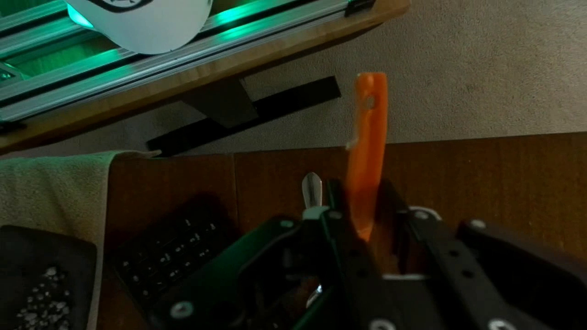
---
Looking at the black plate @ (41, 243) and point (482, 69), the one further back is point (482, 69).
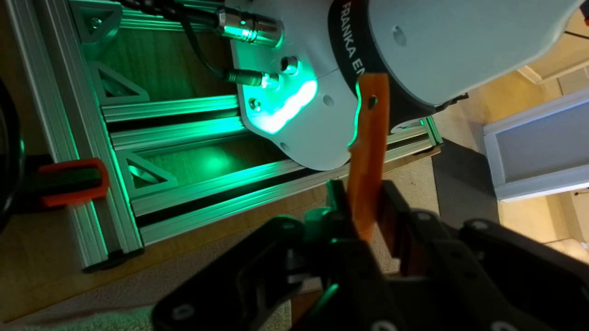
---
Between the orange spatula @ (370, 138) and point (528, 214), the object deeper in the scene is point (528, 214).
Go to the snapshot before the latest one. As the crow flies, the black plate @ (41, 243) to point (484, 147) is 51 cm.
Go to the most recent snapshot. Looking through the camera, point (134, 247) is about 24 cm away.
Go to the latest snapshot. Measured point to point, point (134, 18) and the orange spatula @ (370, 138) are 28 cm apart.
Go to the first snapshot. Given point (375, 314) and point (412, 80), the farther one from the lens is point (412, 80).
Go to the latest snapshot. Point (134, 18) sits 32 cm from the camera.
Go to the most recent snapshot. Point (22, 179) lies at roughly 19 cm from the camera.
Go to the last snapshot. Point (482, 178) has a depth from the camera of 224 cm.
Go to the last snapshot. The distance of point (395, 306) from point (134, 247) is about 22 cm.
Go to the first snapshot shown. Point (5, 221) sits 38 cm from the camera.
